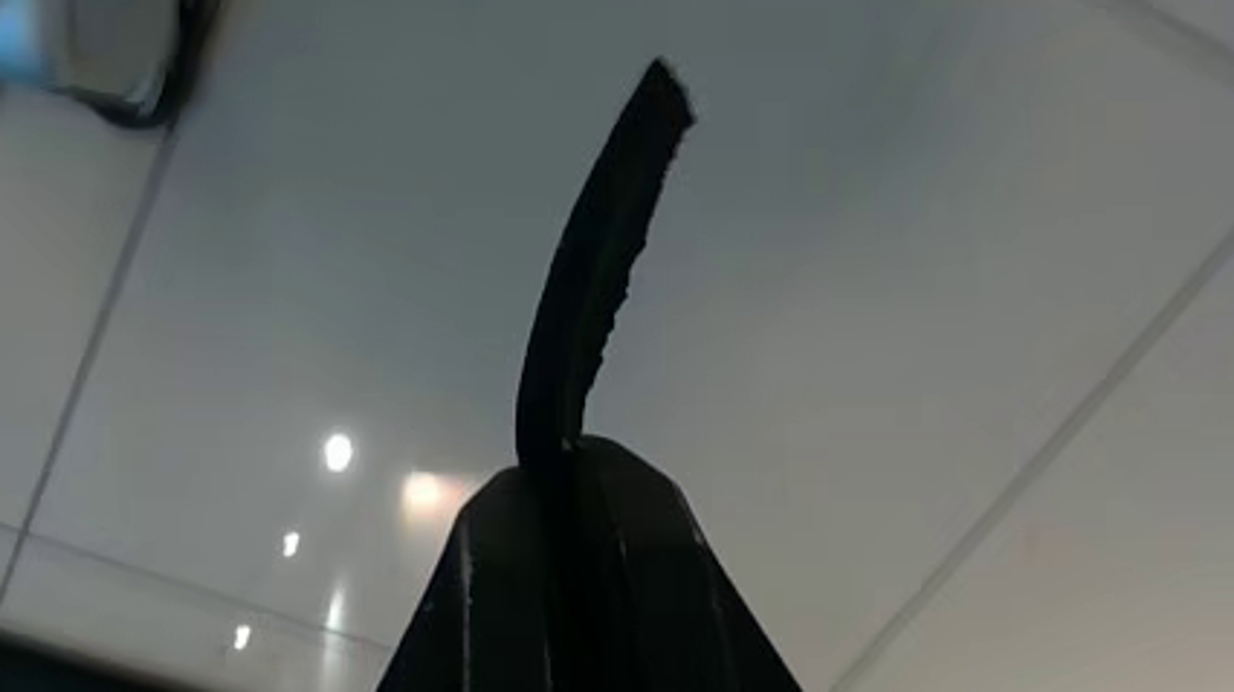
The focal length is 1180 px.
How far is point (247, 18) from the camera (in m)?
0.608
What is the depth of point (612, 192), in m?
0.098
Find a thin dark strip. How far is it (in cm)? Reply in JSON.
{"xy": [601, 262], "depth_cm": 9.8}
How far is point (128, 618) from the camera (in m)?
0.808
